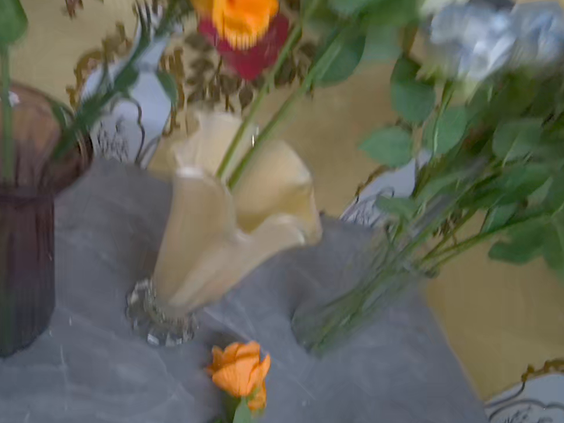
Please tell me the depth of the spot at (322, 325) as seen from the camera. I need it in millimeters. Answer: 523
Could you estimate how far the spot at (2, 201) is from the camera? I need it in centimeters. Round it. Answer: 22
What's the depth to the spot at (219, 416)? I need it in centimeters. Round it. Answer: 40
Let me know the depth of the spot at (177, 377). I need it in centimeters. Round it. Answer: 41
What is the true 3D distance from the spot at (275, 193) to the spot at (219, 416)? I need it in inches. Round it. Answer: 9
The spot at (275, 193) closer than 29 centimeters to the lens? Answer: No.
